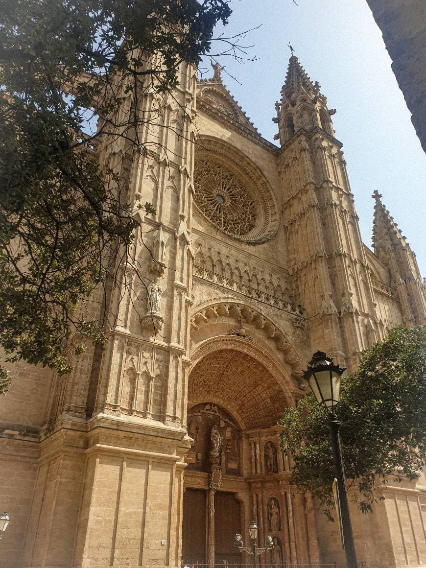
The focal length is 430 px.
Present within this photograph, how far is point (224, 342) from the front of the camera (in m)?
15.8

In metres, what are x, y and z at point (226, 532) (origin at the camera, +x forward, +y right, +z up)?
(15.16, 0.47, -8.69)

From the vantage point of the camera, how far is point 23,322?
5.93 meters

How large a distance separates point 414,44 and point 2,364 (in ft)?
38.5

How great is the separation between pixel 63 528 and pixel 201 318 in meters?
7.72

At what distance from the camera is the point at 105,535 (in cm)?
892

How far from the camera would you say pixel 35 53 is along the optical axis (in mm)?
4953

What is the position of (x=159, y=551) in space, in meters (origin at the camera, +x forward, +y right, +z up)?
(9.40, -1.16, -5.79)

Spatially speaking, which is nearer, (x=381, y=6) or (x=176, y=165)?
(x=381, y=6)

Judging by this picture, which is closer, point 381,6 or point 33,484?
point 381,6

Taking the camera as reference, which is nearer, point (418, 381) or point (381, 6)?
point (381, 6)

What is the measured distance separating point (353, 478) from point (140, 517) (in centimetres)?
546

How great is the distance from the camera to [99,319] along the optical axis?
1169cm

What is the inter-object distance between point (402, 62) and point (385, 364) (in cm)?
1144

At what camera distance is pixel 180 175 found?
15.4m

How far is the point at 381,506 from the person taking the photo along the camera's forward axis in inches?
545

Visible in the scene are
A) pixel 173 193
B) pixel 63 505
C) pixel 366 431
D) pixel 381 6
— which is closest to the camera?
pixel 381 6

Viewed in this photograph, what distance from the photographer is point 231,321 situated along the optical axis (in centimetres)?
1636

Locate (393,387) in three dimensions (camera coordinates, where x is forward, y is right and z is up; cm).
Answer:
(1157, 482, -276)

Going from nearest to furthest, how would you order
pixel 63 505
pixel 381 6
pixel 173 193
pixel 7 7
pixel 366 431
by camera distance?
1. pixel 381 6
2. pixel 7 7
3. pixel 63 505
4. pixel 366 431
5. pixel 173 193

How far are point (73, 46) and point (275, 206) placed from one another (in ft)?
59.9

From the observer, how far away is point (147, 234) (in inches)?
519

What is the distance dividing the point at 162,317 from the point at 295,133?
1637cm
